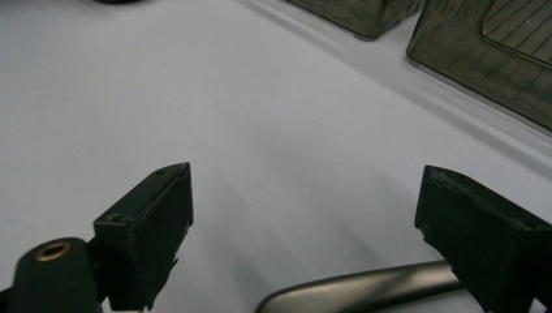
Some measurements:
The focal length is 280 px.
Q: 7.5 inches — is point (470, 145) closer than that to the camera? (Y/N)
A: Y
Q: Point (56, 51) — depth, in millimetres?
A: 211 millimetres
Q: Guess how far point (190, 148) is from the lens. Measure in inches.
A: 6.0 inches
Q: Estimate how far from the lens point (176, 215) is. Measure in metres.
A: 0.075 metres
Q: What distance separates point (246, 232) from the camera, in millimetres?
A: 123 millimetres
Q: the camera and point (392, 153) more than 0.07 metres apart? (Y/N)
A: Y
